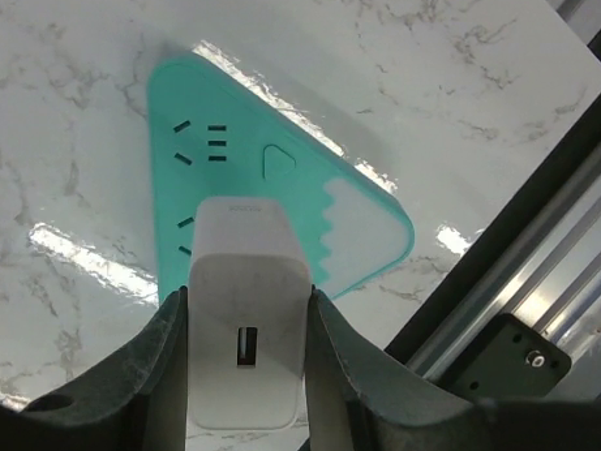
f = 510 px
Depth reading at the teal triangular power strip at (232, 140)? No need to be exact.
Roughly 21cm.
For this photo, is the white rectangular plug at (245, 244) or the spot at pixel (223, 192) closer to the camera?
That's the white rectangular plug at (245, 244).
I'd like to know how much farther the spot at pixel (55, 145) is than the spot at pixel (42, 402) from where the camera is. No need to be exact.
The spot at pixel (55, 145) is farther by 15cm.
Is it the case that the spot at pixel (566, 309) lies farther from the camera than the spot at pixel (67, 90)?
Yep.
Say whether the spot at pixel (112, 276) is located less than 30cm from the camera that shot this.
Yep.
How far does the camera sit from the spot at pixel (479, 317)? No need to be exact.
Maybe 32cm.
